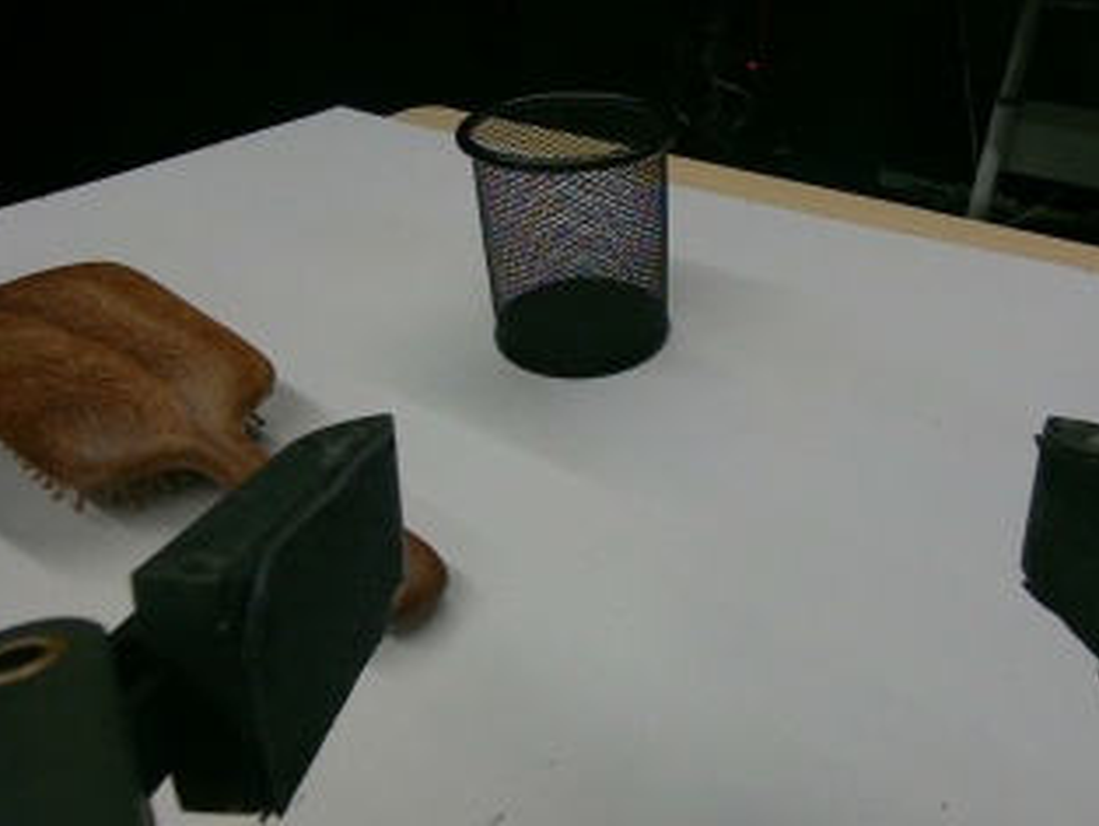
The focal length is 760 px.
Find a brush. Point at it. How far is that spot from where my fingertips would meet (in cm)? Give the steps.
Where the fingertips would meet: pixel (706, 449), depth: about 11.2 cm
Brush: pixel (99, 383), depth: about 26.2 cm
Forward = object depth - fingertip depth = 26.2 - 11.2 = 15.0 cm
Right of the fingertips: about -19.8 cm
Down from the fingertips: about -1.4 cm
Total distance = sqrt(forward^2 + right^2 + down^2) = sqrt(15.0^2 + (-19.8)^2 + (-1.4)^2) = 24.9 cm
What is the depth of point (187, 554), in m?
0.063
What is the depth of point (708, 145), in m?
2.005
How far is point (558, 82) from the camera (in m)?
1.705
